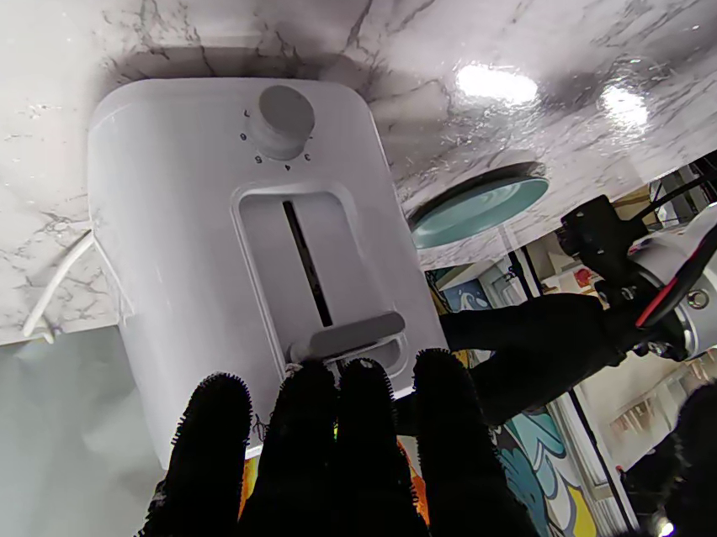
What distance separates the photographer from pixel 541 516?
42.37 inches

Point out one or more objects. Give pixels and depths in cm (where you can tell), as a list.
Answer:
- white cord [54,283]
- grey lever [348,337]: 17.9 cm
- round knob [285,118]: 18.6 cm

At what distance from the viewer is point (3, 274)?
1.110ft

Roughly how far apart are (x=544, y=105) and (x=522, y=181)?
4.59 inches

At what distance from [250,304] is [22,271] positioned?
0.266 m

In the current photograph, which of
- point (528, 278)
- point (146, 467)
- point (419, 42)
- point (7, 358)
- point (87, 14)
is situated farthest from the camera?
point (528, 278)

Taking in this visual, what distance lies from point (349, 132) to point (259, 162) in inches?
2.02

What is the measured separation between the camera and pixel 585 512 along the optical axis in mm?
1155

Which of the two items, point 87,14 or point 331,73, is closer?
point 87,14

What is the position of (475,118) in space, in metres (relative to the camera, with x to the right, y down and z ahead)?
(0.090, -0.116, 0.354)

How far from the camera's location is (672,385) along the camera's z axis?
308.6 cm

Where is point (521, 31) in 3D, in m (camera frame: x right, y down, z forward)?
(0.095, -0.138, 0.267)

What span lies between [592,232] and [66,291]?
422 mm

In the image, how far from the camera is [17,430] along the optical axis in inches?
27.02

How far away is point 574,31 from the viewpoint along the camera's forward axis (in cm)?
28.5

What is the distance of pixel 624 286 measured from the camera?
28.5 cm

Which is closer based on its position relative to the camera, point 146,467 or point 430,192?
point 430,192

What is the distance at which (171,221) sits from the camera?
178mm
